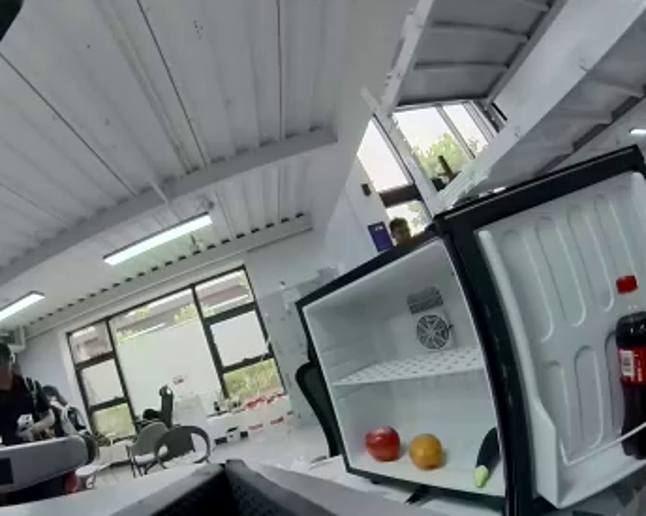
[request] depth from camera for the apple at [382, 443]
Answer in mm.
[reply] Approx. 569 mm
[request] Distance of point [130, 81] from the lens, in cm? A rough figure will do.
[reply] Approx. 138 cm
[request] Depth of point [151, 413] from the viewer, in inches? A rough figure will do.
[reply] Approx. 126 in
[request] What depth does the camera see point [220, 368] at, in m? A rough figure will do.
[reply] Approx. 3.62 m
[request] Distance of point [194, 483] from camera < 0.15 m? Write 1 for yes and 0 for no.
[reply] 1
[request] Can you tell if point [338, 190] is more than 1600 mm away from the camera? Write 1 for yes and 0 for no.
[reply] 1
